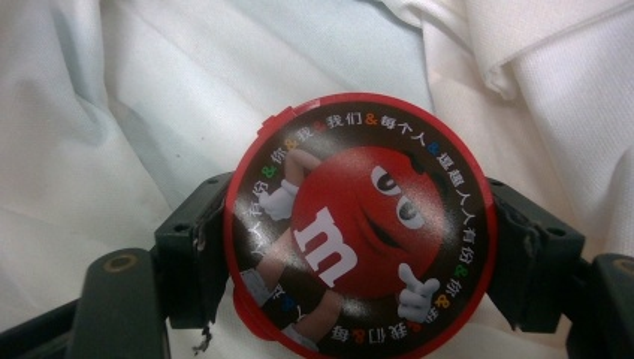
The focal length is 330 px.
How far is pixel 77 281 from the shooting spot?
0.127 m

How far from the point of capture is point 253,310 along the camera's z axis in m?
0.078

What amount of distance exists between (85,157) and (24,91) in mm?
29

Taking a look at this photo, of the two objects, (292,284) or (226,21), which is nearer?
(292,284)

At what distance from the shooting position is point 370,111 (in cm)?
8.1

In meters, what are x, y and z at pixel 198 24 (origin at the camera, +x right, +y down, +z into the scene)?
(-0.058, -0.076, 0.159)

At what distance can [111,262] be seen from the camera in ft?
0.213

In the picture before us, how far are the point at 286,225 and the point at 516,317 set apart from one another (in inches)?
2.24

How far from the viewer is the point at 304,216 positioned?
81 mm

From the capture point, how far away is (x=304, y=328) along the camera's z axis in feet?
0.255

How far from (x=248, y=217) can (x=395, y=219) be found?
0.119ft

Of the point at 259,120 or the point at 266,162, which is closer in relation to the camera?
the point at 266,162

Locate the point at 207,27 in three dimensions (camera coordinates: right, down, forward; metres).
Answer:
(-0.054, -0.074, 0.159)

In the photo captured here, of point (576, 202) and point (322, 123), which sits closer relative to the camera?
point (322, 123)

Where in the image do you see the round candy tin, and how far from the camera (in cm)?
(358, 225), 8.0 cm

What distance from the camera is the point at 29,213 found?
4.78 inches

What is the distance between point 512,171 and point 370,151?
9.3cm

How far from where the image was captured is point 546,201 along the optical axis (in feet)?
0.439
